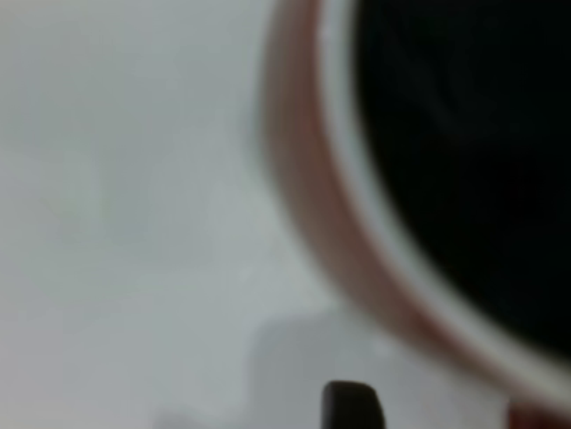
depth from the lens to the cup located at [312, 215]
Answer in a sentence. Looking through the camera, the cup located at [312, 215] is about 19.7 cm away.
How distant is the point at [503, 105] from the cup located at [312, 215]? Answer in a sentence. A straight line from the cup located at [312, 215] to the point at [503, 105] would be 4.9 cm long.
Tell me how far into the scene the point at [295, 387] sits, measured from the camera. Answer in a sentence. In camera coordinates, the point at [295, 387] has a depth of 19.8 cm.
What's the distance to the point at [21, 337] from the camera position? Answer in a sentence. Looking through the camera, the point at [21, 337] is about 19.5 cm away.
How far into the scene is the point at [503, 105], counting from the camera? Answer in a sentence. The point at [503, 105] sits 19.5 cm from the camera.
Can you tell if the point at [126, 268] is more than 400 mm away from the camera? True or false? false
